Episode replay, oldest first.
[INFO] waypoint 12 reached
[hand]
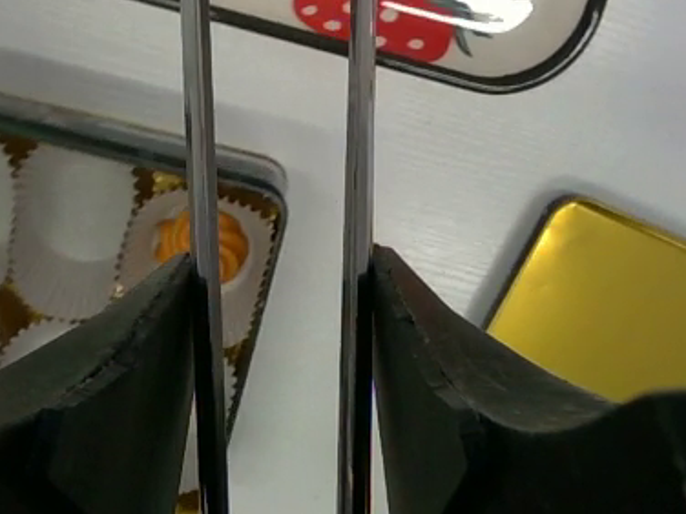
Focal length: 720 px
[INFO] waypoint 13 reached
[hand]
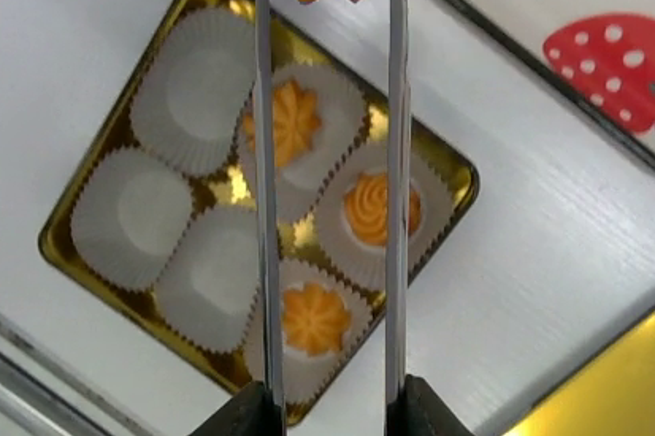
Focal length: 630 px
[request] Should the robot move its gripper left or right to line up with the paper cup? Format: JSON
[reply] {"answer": "left"}
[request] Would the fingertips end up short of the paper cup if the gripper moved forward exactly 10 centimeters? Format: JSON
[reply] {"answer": true}
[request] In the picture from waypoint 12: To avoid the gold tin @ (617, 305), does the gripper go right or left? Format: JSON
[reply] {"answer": "left"}
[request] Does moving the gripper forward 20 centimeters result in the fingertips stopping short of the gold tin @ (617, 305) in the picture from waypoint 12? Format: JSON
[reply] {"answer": false}
